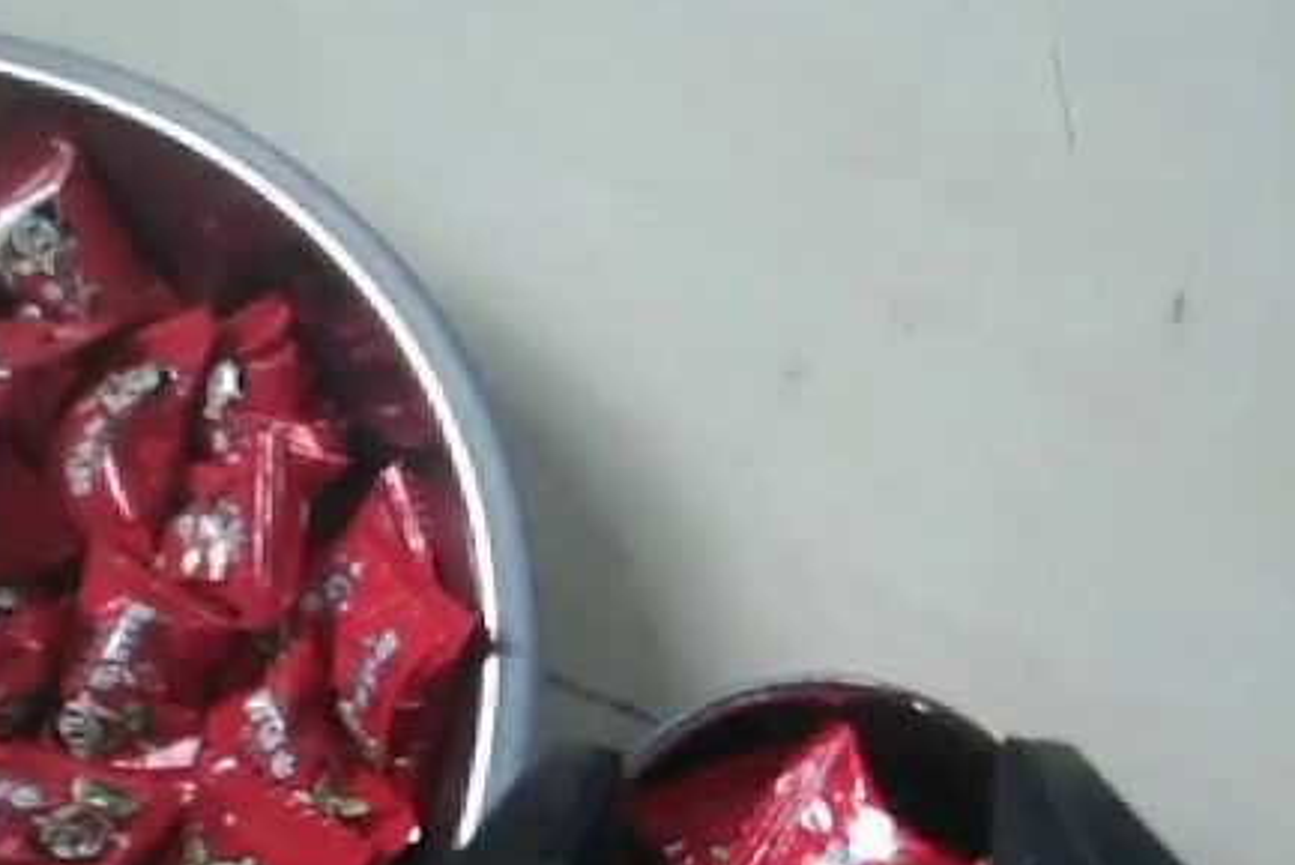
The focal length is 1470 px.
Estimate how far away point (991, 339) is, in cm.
29.8
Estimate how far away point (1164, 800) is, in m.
0.262
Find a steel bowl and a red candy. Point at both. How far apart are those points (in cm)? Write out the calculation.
Steel bowl: pixel (231, 216), depth ≈ 25.2 cm
Red candy: pixel (118, 453), depth ≈ 24.0 cm
Gap across the image ≈ 4.2 cm
Depth gap = 25.2 − 24.0 = 1.2 cm
Distance = √(gap across the image² + depth gap²) = √(4.2² + 1.2²) = 4.4 cm
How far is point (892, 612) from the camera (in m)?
0.270
